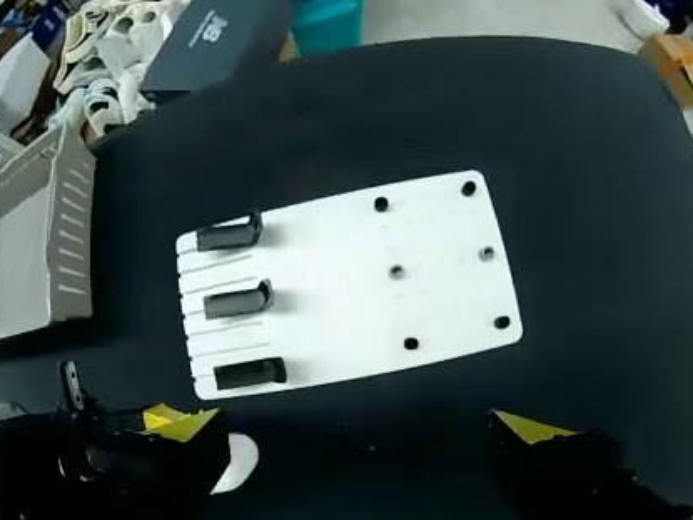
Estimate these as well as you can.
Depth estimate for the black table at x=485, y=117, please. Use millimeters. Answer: About 316mm
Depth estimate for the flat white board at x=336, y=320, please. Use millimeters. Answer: About 294mm
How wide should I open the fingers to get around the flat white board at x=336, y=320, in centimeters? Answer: About 15.8cm
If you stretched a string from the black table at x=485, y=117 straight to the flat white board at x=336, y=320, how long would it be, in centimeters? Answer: About 25.1cm
